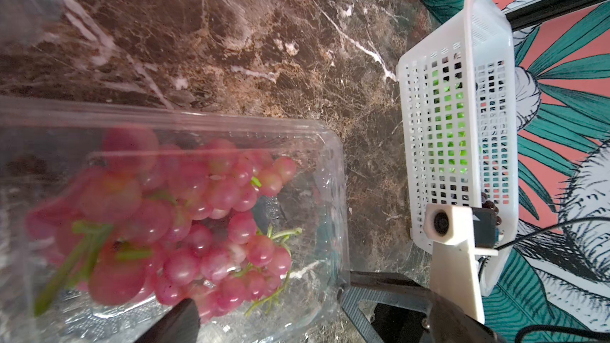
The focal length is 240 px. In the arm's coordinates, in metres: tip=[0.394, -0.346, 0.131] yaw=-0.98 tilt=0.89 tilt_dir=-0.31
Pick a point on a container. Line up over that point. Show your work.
Container: at (40, 138)
Spot straight below the gripper: (207, 253)
Error right in the picture ≈ -0.083 m
Error up in the picture ≈ 0.069 m
Picture right, in the arm's axes = (cos(yaw), sin(yaw)) = (cos(-0.98), sin(-0.98)) = (0.557, -0.830)
Picture up, in the arm's axes = (-sin(yaw), cos(yaw)) = (0.830, 0.557)
Move = error right × picture right + error up × picture up = -0.083 × (0.557, -0.830) + 0.069 × (0.830, 0.557) = (0.011, 0.107) m
New position = tip + move = (0.394, -0.346) + (0.011, 0.107) = (0.405, -0.239) m
Length of the move = √(0.011² + 0.107²) = 0.108 m
Lined up before moving (within 0.02 m)? 0.108 ≥ 0.02, so no
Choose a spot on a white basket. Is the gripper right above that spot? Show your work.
White basket: at (457, 70)
Spot straight below the gripper: (207, 253)
Error right in the picture ≈ 0.241 m
Error up in the picture ≈ 0.167 m
Picture right, in the arm's axes = (cos(yaw), sin(yaw)) = (cos(-0.98), sin(-0.98)) = (0.557, -0.830)
Picture up, in the arm's axes = (-sin(yaw), cos(yaw)) = (0.830, 0.557)
Move = error right × picture right + error up × picture up = 0.241 × (0.557, -0.830) + 0.167 × (0.830, 0.557) = (0.273, -0.107) m
New position = tip + move = (0.394, -0.346) + (0.273, -0.107) = (0.667, -0.453) m
Length of the move = √(0.273² + (-0.107)²) = 0.293 m
Lined up (within 0.02 m)? 0.293 ≥ 0.02, so no
